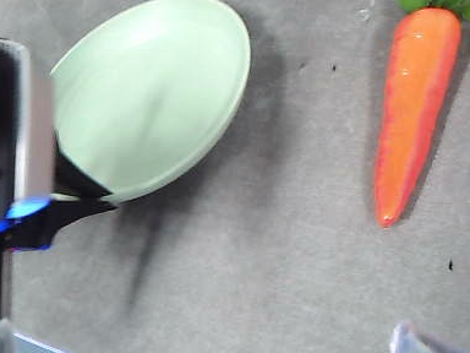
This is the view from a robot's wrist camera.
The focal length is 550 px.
> What would it take, sideways and vertically, for the arm to point at the carrot near (425, 44)? Use a full sentence.
The sideways and vertical offset from the gripper's axis to the carrot near (425, 44) is 13.4 centimeters to the right and 5.7 centimeters up.
> What would it take, sideways and vertically, for the arm to point at the green plate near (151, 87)? Use a full sentence.
The sideways and vertical offset from the gripper's axis to the green plate is 4.6 centimeters to the left and 1.9 centimeters up.
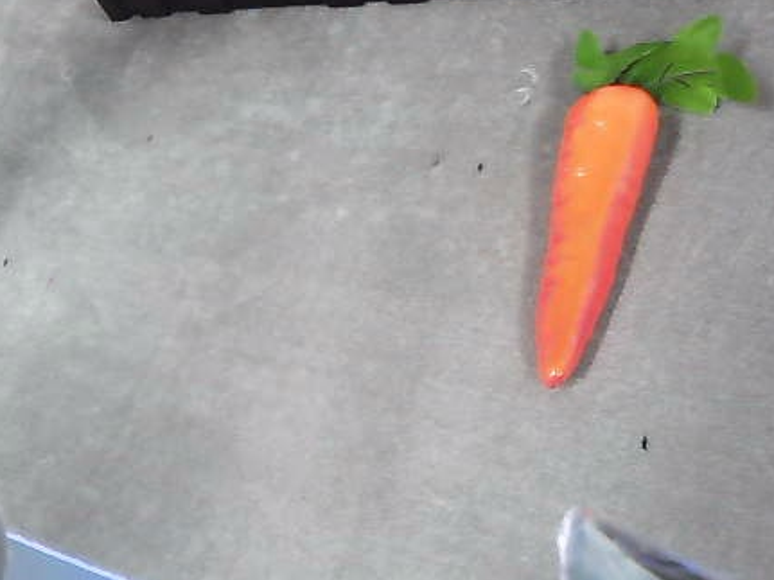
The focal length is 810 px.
> What would it take, sideways and vertically, for the arm to point at the carrot near (681, 72)? Use a full sentence.
The sideways and vertical offset from the gripper's axis to the carrot near (681, 72) is 17.9 centimeters to the right and 6.7 centimeters up.
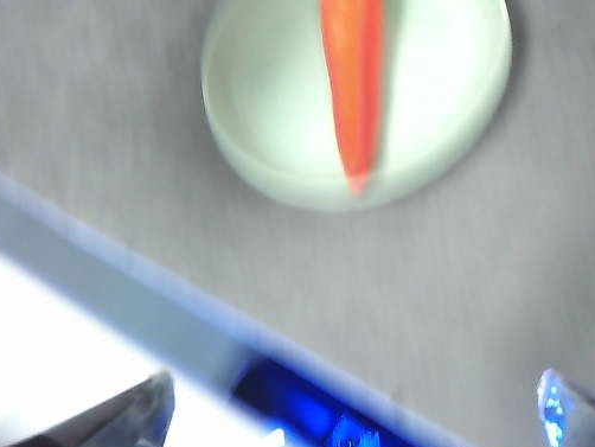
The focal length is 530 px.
> What would it take, sideways and vertically, for the arm to point at the carrot? Use a full sentence.
The sideways and vertical offset from the gripper's axis to the carrot is 0.6 centimeters to the left and 10.3 centimeters up.
